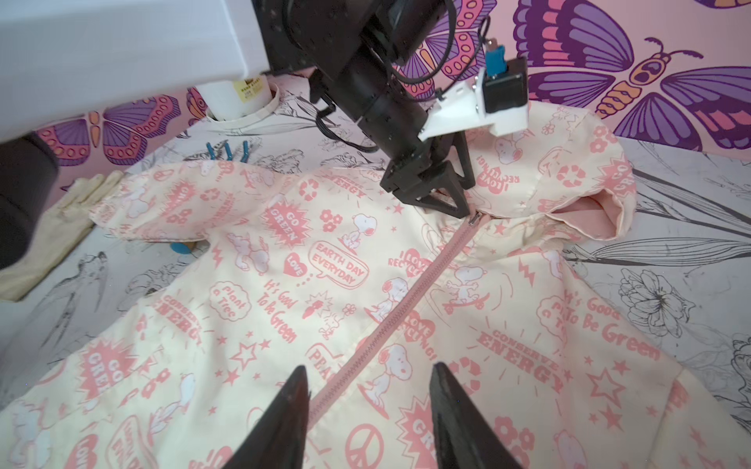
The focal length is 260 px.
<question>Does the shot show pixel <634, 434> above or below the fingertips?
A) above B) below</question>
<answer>B</answer>
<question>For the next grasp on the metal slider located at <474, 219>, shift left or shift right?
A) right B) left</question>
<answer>A</answer>
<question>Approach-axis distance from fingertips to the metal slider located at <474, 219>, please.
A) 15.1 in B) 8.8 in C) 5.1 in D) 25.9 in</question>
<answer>B</answer>
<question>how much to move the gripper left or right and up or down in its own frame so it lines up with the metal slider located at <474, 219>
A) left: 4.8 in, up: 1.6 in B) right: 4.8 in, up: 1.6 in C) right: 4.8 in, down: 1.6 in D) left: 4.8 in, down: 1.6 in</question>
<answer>C</answer>
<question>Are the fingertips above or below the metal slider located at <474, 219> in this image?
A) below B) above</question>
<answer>A</answer>
